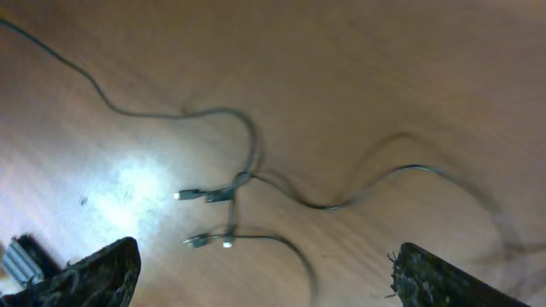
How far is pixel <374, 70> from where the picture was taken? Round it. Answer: 0.28m or so.
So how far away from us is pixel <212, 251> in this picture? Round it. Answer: Estimated at 0.35m.
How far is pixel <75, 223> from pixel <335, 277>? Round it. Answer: That's roughly 0.41m.
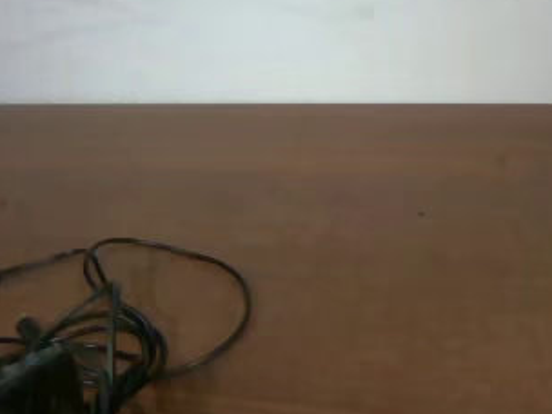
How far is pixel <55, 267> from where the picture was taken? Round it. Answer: 0.44m or so.
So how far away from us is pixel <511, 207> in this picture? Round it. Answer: Estimated at 0.42m.
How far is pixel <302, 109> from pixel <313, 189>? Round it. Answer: That's roughly 0.17m.
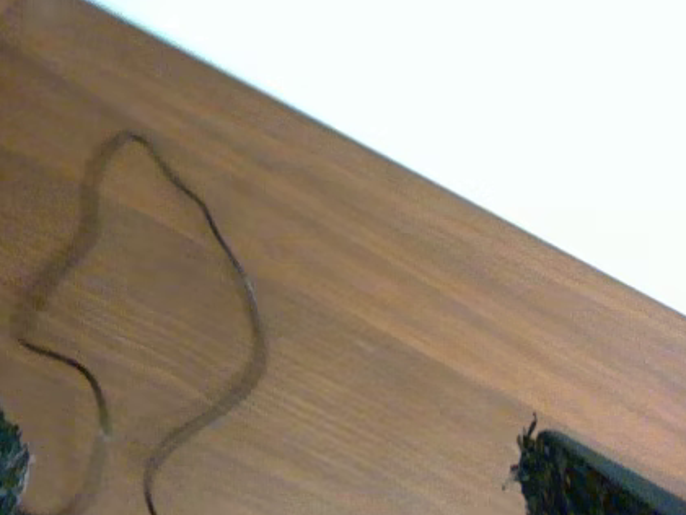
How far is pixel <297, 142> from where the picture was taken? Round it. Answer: 0.45m or so.
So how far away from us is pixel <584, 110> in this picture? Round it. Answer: Estimated at 0.37m.
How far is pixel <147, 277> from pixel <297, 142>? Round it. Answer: That's roughly 0.17m.
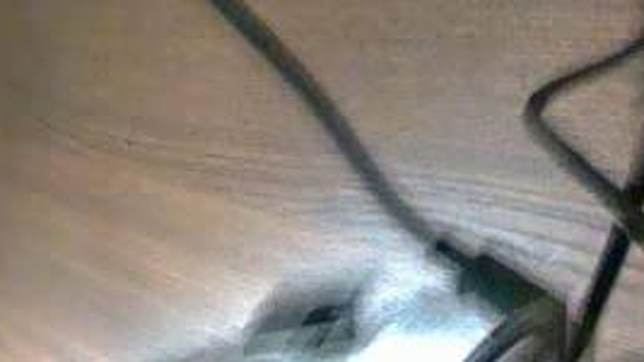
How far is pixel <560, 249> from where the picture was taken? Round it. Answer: 0.34m or so.
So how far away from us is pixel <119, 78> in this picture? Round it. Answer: Estimated at 0.59m.
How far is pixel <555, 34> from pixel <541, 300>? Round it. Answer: That's roughly 0.12m.
